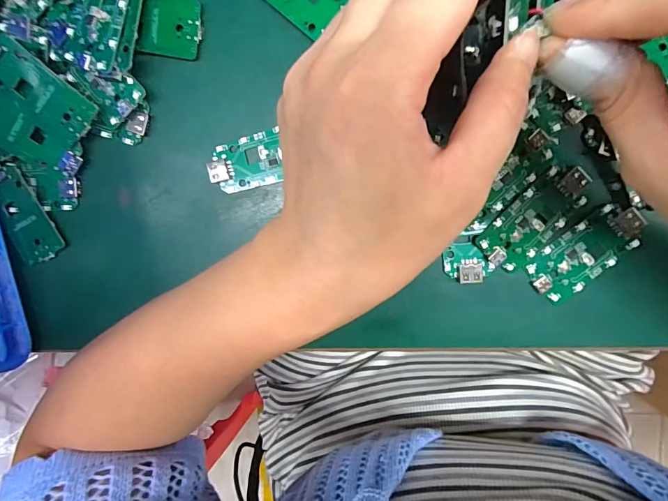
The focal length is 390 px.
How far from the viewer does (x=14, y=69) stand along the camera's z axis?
0.693ft

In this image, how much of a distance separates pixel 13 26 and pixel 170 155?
114 mm

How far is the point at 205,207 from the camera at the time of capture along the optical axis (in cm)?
24.1

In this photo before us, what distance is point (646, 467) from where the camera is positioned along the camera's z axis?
0.213m

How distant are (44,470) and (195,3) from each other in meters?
0.255

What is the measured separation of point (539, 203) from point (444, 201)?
12.9 centimetres

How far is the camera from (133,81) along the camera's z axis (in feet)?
0.731

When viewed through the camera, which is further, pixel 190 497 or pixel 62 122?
pixel 62 122

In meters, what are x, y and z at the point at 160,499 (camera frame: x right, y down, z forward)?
(-0.082, 0.117, 0.182)

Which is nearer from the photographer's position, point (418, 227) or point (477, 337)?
point (418, 227)

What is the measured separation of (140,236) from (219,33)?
0.440 feet

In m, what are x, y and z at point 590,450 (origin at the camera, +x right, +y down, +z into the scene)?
(0.151, 0.118, 0.236)

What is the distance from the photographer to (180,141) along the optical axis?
237mm

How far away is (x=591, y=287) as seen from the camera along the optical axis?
228 mm

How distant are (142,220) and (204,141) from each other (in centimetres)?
6.7

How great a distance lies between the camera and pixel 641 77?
12.5 centimetres

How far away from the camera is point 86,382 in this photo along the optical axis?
0.181 metres

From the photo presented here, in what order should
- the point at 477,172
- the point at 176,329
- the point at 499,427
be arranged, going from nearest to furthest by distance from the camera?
the point at 477,172 → the point at 176,329 → the point at 499,427

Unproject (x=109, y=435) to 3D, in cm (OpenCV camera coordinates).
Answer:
(-10.5, 8.6, 18.0)

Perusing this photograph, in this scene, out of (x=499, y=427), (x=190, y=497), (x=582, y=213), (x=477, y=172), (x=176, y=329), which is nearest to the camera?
(x=477, y=172)

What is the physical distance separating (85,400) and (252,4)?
22.7 centimetres

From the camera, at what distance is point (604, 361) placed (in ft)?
1.113

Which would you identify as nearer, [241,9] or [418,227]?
[418,227]
